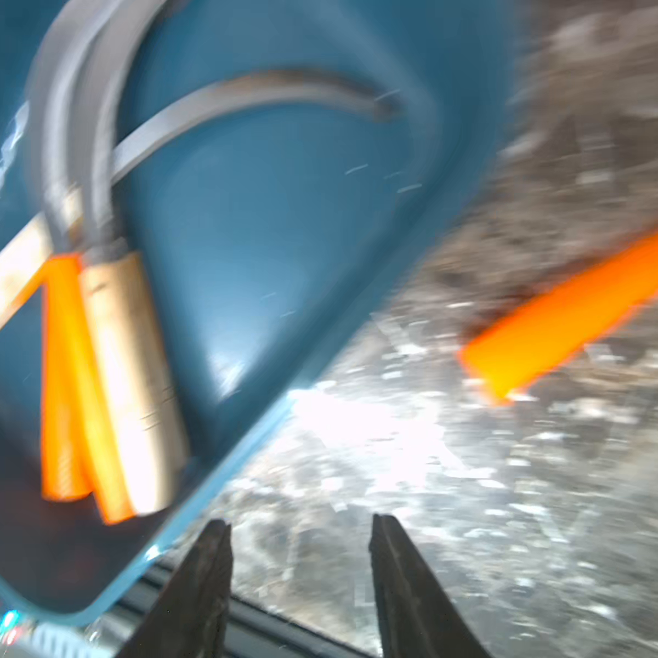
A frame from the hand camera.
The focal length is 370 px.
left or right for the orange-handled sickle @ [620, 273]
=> right
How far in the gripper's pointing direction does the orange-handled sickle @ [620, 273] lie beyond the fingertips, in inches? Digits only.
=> 3.7
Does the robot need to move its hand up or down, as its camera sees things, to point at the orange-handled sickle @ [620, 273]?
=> up
